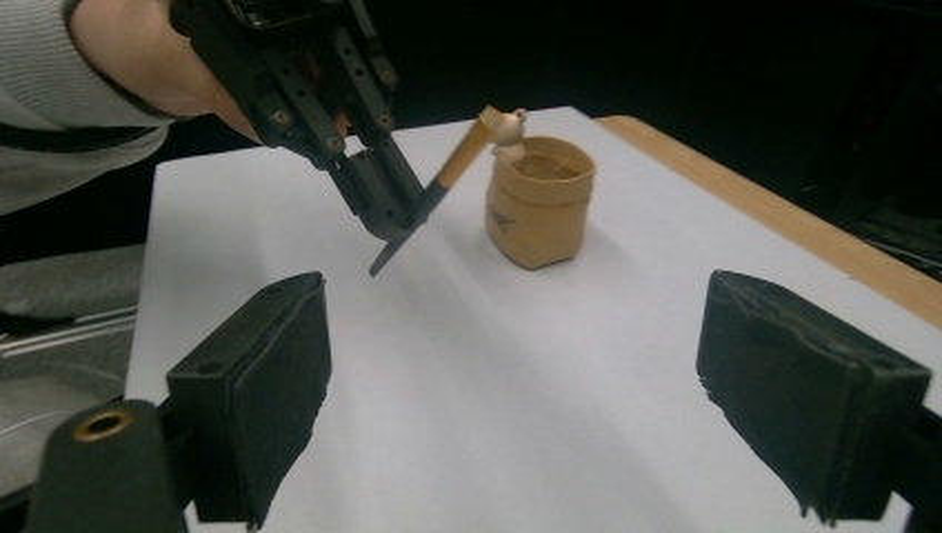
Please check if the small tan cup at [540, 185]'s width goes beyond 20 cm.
no
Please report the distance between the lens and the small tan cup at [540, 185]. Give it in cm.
approximately 33 cm
